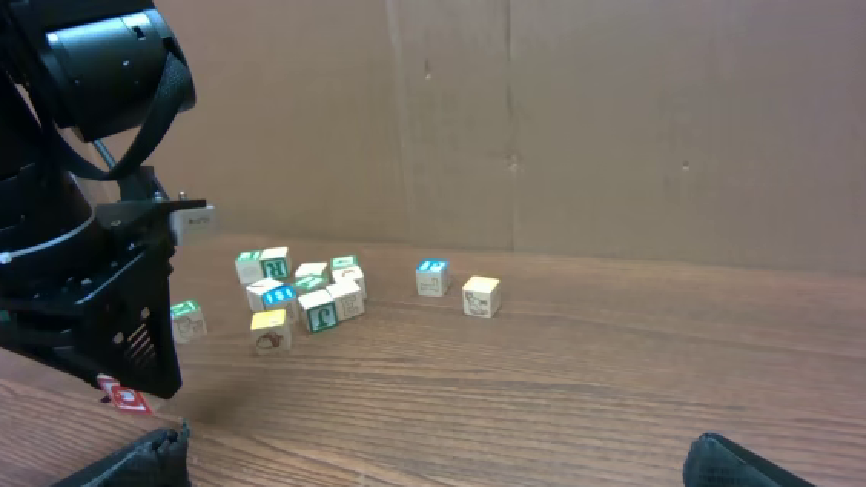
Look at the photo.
Determine whether the small cube near x=481, y=289 is within 30 inches of the end-effector fingertips. (yes/no) Yes
Distance from the jaw tips to the white cube near x=346, y=291 along the approach axis? Something like 15.2 inches.
How far are the gripper fingertips from the spoon-marked cube near x=318, y=306? The fingertips are 16.5 inches from the spoon-marked cube near x=318, y=306.
Tell me the sideways offset of the white cube near x=346, y=291 relative to the end effector. 4.2 inches left, approximately.
